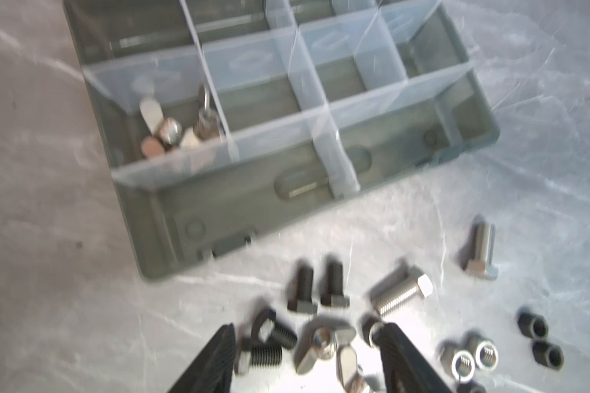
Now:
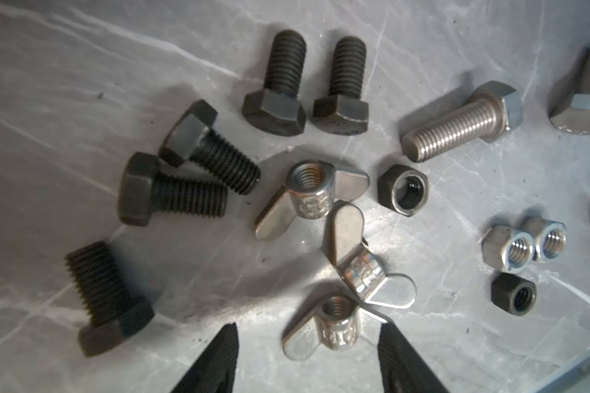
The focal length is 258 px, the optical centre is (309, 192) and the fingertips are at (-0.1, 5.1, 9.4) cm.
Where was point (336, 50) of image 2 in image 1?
[328, 268]
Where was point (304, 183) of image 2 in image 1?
[320, 342]
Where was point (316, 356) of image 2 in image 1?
out of view
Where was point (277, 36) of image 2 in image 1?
[300, 269]
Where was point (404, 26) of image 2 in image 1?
[362, 242]
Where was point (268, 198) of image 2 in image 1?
[302, 350]
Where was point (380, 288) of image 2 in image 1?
out of view
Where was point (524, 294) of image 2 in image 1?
out of view
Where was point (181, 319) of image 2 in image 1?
out of view
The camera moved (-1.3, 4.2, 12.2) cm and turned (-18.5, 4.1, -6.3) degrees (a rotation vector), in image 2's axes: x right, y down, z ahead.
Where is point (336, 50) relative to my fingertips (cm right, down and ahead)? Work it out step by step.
Match in image 1: (328, 268)
Lens distortion: small, but non-square pixels can throw off triangulation
Estimated depth ≈ 10.5 cm
Right of the camera ≈ 1.1 cm
Down from the camera ≈ -5.4 cm
Offset = (right, down, depth) - fingertips = (1.1, -5.4, 10.5) - (-0.1, 5.1, 9.4) = (1.2, -10.5, 1.1) cm
Between the fingers? no
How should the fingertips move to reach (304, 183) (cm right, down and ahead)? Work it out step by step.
Match in image 1: (320, 342)
Lens distortion: small, but non-square pixels can throw off triangulation
Estimated depth ≈ 10.3 cm
Right of the camera = (x - centre x) · depth / focal length = (304 - 309) · 10.3 / 258 = -0.2 cm
Down from the camera = (y - centre y) · depth / focal length = (183 - 192) · 10.3 / 258 = -0.4 cm
Offset = (right, down, depth) - fingertips = (-0.2, -0.4, 10.3) - (-0.1, 5.1, 9.4) = (-0.1, -5.5, 0.9) cm
Between the fingers? no
